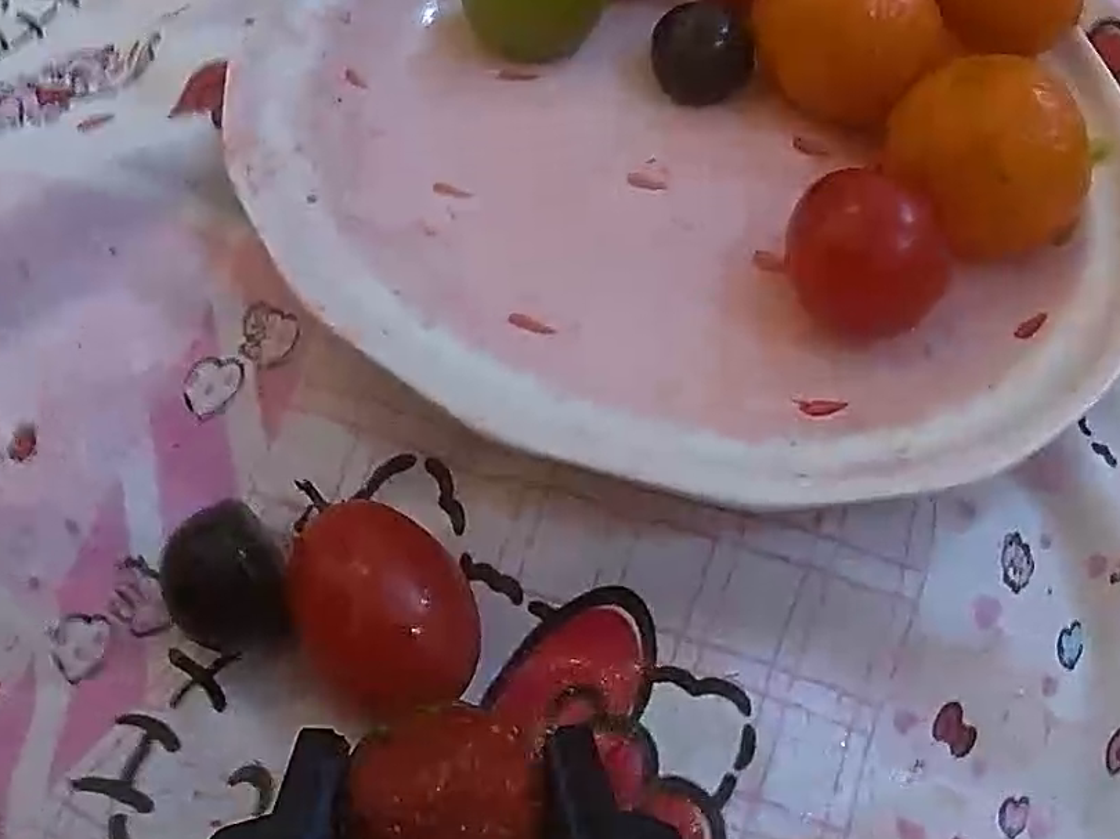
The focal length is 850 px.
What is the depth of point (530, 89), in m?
0.17
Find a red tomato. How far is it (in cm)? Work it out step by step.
Position in the image: (383, 607)
Endpoints: (297, 630), (465, 580)
Span in pixels = √((465 - 297)² + (630 - 580)²) = 175 px
Physical span ≈ 2.7 cm
Distance = focal length · physical span / span in pixels = 850 · 2.7 / 175 = 13.1 cm
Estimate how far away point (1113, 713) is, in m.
0.11
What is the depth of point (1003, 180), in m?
0.12
